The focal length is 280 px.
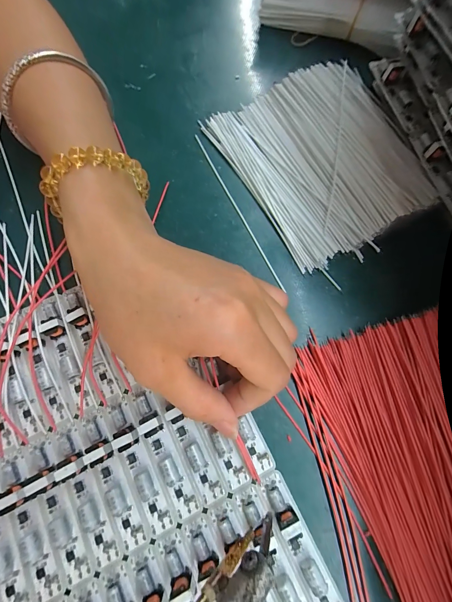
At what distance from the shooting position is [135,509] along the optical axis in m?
0.152

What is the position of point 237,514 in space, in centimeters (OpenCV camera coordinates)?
(0.6, 11.5, 15.2)

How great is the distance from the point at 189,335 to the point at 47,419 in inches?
4.52

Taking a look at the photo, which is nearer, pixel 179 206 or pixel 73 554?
pixel 73 554

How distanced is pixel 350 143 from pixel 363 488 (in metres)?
0.219

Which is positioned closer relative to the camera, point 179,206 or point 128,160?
point 128,160

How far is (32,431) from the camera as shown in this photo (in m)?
0.161

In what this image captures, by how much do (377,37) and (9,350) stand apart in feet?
1.131

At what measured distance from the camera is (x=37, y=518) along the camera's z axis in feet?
0.490

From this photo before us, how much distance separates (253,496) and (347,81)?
0.292 m

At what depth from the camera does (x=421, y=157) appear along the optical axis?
201mm

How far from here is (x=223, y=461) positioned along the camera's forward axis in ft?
0.524

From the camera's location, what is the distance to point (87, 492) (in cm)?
15.3

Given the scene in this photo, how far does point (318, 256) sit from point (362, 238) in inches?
1.29

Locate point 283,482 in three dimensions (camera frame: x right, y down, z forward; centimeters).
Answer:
(3.2, 10.1, 15.7)

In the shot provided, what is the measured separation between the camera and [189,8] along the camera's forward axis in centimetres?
25.7

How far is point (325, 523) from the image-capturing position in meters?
0.154

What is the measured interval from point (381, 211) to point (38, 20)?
255mm

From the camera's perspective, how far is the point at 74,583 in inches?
5.59

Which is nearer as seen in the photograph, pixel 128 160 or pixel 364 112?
pixel 128 160

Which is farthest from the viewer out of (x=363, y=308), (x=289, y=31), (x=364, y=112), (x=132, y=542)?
(x=289, y=31)

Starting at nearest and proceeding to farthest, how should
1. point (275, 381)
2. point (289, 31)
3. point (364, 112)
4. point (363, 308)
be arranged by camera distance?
point (275, 381), point (363, 308), point (364, 112), point (289, 31)

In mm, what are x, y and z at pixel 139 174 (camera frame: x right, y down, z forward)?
(-49, -73, 163)
